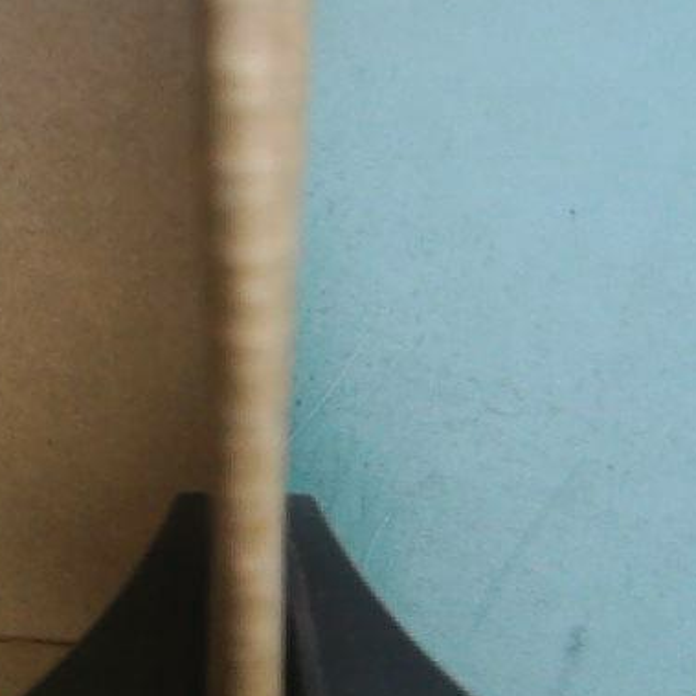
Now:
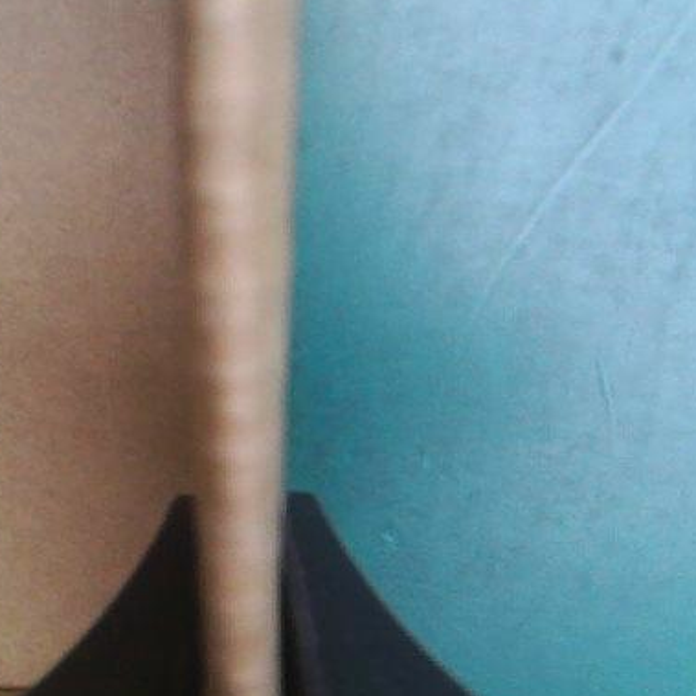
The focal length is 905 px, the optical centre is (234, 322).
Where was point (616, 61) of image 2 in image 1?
[297, 403]
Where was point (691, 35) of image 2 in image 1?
[331, 396]
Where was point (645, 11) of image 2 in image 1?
[311, 383]
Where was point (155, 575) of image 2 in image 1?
on the gripper
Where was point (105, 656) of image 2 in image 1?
on the gripper
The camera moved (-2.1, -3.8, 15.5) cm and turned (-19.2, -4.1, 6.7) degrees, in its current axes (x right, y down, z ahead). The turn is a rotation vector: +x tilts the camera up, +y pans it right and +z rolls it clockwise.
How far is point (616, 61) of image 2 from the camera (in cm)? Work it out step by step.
Match in image 1: (297, 403)
Lens distortion: small
Without the rotation = (297, 403) rotated by (19.2, 4.1, -6.7) degrees = (357, 83)
Disparity in x = 357 − 616 = -259 px
Pixels from centre = 357 − 234 = 123 px
Depth = (focal length × move right − pixels from centre × move ahead) ÷ disparity = (905 × (-2.1) − 123 × 15.5) ÷ (-259) = (-1900.5 − 1906.5) ÷ (-259) = -3807 ÷ (-259) = 14.7 cm
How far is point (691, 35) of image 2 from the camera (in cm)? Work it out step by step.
Match in image 1: (331, 396)
Lens distortion: small
Without the rotation = (331, 396) rotated by (19.2, 4.1, -6.7) degrees = (392, 71)
Disparity in x = 392 − 691 = -299 px
Pixels from centre = 392 − 234 = 158 px
Depth = (focal length × move right − pixels from centre × move ahead) ÷ disparity = (905 × (-2.1) − 158 × 15.5) ÷ (-299) = (-1900.5 − 2449) ÷ (-299) = -4349.5 ÷ (-299) = 14.5 cm
